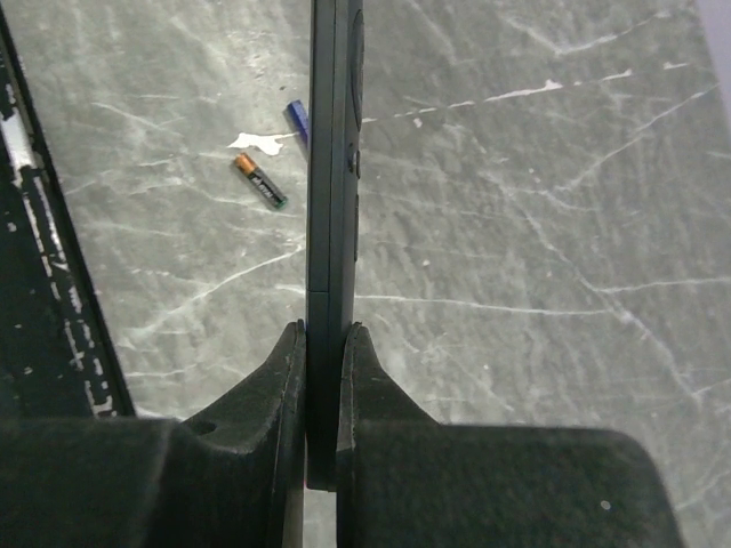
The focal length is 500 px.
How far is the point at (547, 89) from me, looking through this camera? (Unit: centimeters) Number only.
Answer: 46.5
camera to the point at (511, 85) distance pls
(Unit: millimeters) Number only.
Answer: 443
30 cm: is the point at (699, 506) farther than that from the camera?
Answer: yes
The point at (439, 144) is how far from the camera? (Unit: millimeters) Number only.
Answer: 400
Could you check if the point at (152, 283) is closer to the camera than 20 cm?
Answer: no
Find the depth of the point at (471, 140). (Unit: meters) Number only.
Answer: 0.416
